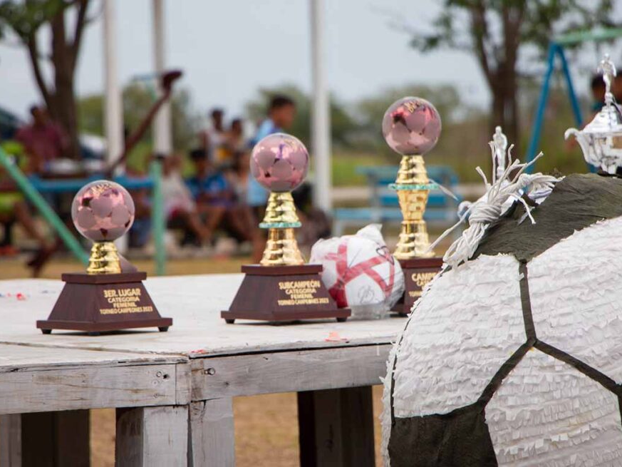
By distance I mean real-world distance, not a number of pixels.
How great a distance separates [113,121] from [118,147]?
31 centimetres

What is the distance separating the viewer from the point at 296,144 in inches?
112

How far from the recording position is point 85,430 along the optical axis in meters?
3.84

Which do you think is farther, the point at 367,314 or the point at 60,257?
the point at 60,257

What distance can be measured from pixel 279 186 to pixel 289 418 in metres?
2.98

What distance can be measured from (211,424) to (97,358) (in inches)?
10.1

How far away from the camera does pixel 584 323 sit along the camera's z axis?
1.86 m

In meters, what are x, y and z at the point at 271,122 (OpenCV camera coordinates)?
(-0.32, -0.91, 9.34)

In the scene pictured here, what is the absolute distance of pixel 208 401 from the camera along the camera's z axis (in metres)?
2.20

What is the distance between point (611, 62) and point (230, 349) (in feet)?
3.63

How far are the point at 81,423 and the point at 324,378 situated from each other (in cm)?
169

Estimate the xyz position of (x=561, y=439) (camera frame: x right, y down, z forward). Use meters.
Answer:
(0.40, 0.33, 1.83)

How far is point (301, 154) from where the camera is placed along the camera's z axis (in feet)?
9.28

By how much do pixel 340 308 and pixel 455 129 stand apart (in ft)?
72.3

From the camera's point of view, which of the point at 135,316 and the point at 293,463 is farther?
the point at 293,463

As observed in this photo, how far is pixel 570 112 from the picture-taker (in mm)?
19139

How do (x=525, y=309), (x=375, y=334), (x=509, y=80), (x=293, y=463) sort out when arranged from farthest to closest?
1. (x=509, y=80)
2. (x=293, y=463)
3. (x=375, y=334)
4. (x=525, y=309)

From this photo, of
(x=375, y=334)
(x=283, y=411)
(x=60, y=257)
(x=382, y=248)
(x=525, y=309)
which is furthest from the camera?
(x=60, y=257)

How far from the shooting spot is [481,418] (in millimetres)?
1879

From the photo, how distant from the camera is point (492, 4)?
14365mm

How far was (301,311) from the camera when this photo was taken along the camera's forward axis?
9.06 ft

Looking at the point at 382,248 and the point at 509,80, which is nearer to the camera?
the point at 382,248

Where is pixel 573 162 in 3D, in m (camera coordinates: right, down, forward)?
(3.84, -1.04, 16.72)
